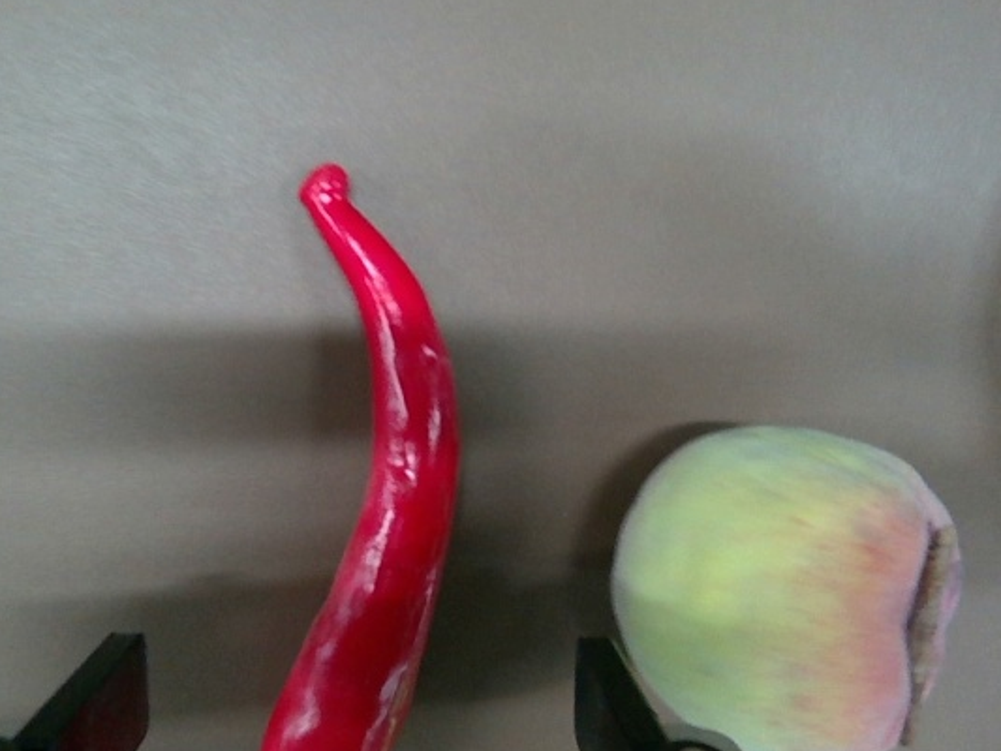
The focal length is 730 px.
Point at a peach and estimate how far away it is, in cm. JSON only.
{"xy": [785, 569], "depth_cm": 15.1}
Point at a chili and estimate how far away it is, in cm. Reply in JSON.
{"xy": [342, 705], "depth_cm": 16.4}
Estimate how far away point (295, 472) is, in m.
0.191
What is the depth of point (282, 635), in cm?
19.5
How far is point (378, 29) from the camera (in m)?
0.181
